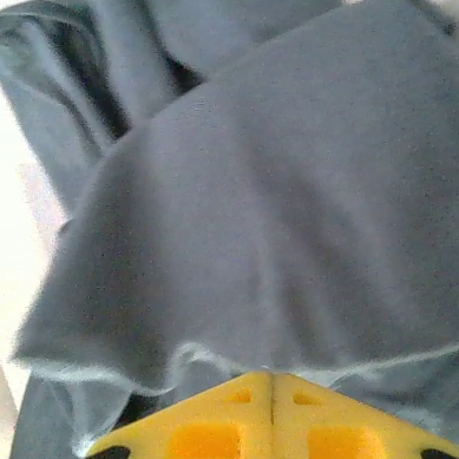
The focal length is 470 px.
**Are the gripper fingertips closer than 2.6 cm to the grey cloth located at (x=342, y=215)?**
No

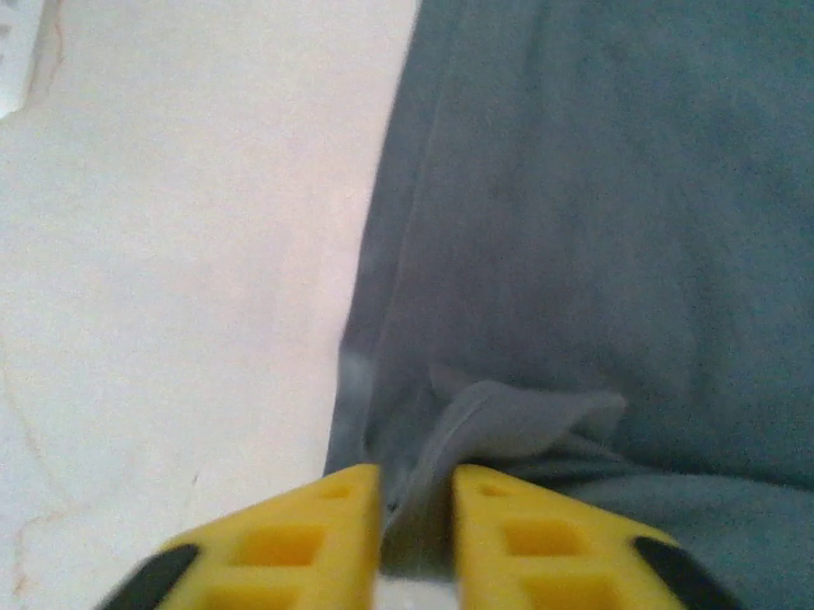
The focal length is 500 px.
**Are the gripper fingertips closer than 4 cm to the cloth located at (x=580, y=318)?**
No

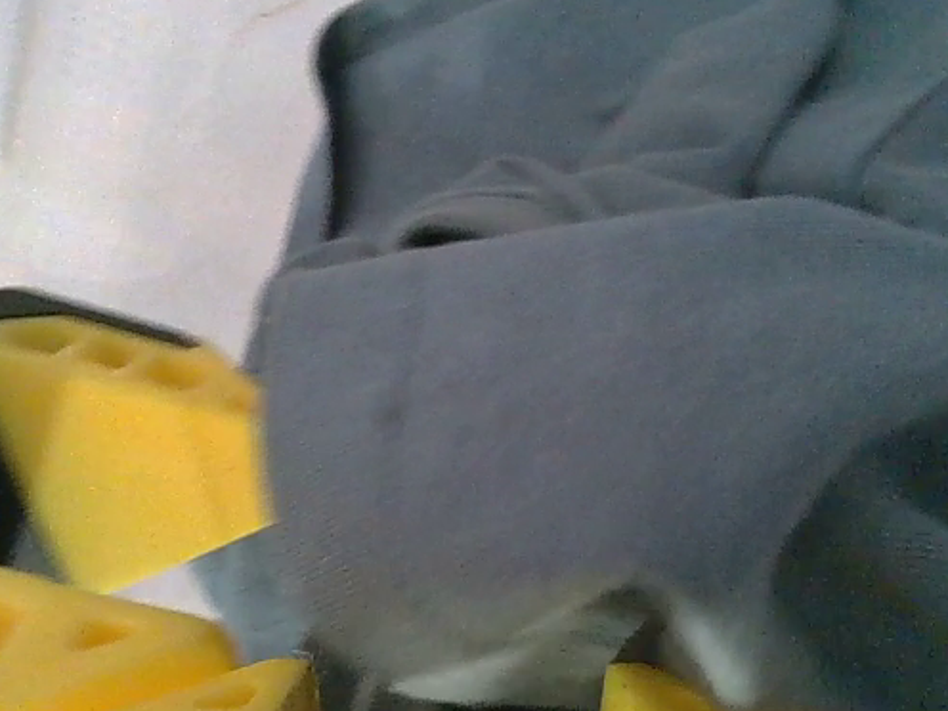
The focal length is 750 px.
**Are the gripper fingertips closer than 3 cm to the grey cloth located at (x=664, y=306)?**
No

